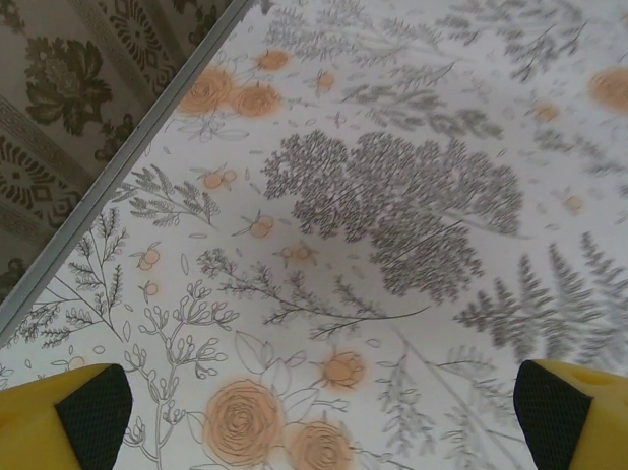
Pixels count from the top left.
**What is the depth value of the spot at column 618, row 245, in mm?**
Roughly 215 mm.

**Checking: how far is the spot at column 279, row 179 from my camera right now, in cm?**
About 25.1 cm.

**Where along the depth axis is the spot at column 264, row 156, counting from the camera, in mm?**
259 mm or so.

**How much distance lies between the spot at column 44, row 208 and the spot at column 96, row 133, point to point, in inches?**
I'd say 2.7 in.

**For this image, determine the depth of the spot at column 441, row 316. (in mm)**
It's roughly 208 mm from the lens.

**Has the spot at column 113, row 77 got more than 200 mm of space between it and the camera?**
Yes

